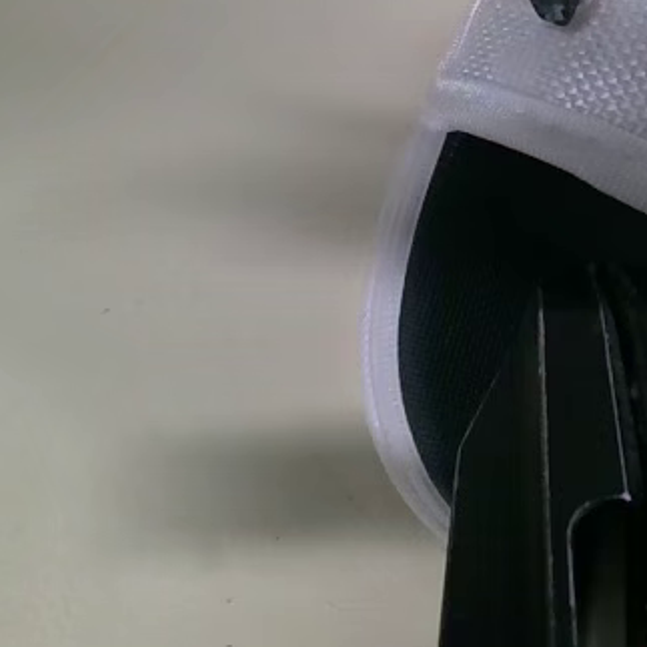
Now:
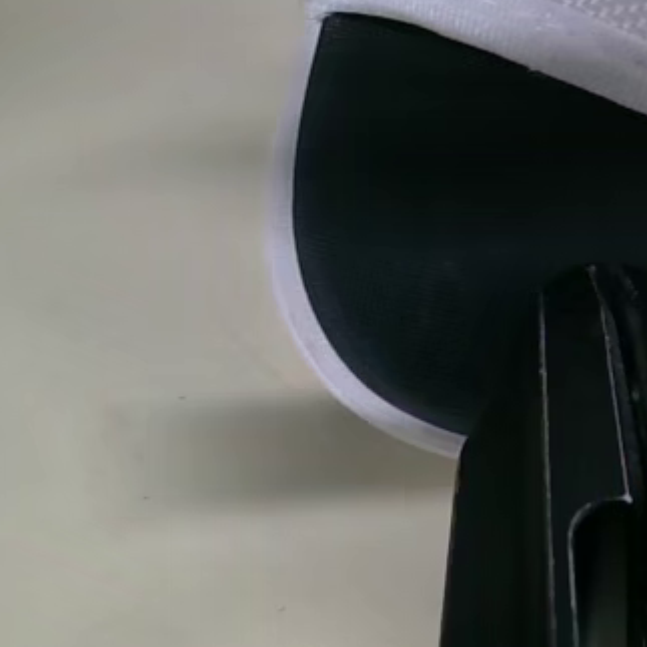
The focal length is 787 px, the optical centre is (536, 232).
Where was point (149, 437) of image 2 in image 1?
[234, 562]
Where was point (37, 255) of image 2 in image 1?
[136, 359]
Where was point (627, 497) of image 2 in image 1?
on the gripper
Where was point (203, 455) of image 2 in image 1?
[287, 586]
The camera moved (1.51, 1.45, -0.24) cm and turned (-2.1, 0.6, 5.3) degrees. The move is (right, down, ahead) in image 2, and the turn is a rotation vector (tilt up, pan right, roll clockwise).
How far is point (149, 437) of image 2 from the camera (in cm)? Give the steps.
Match in image 1: (234, 562)
Lens distortion: small
Without the rotation = (234, 562) rotated by (2.1, -0.6, -5.3) degrees = (259, 556)
Parallax in y = 556 - 437 = 119 px
Pixels from centre = 556 - 232 = 324 px
Depth = (focal length * move down - pixels from centre * move ahead) / parallax = (787 * 1.45 - 324 * (-0.24)) / 119 = (1141.15 - (-77.76)) / 119 = 1218.91 / 119 = 10.2 cm
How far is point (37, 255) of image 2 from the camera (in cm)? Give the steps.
Match in image 1: (136, 359)
Lens distortion: too large to triangulate
Estimated depth ≈ 10.3 cm
